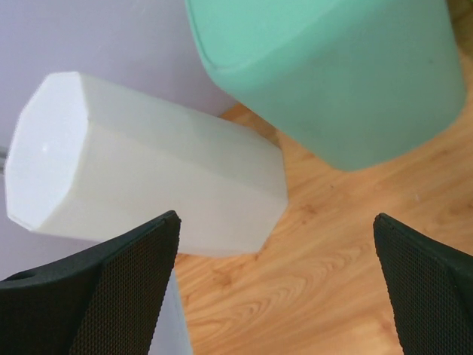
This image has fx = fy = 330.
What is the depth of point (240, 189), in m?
0.412
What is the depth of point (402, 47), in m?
0.236
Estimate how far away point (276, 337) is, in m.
0.457
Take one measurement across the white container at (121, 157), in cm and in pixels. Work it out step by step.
Physical size ≈ 33.0 cm
Edge pixels: (13, 139), (278, 219)
Size in the image = √((278 - 13)² + (219 - 139)²) = 277 px
